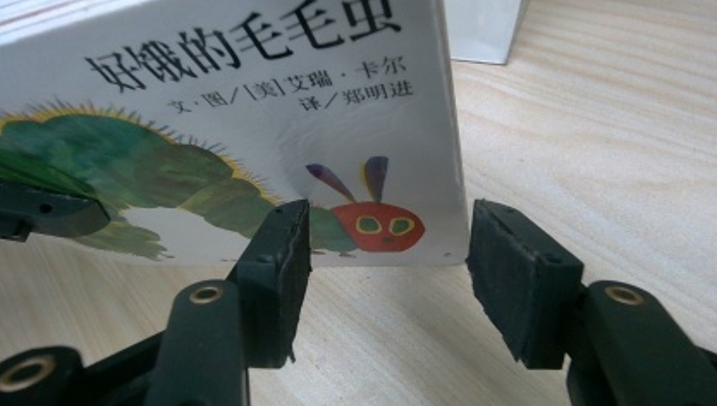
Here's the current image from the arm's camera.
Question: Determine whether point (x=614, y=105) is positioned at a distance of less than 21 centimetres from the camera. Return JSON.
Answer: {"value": true}

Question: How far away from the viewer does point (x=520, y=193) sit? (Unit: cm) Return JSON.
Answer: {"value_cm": 15.5}

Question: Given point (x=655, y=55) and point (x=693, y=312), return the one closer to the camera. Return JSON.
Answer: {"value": "point (x=693, y=312)"}

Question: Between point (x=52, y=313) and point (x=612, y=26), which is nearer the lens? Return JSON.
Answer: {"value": "point (x=612, y=26)"}

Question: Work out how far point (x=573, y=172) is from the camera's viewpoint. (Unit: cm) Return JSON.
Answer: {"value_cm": 15.1}

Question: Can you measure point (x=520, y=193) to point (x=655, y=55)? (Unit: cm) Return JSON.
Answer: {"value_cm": 8.5}

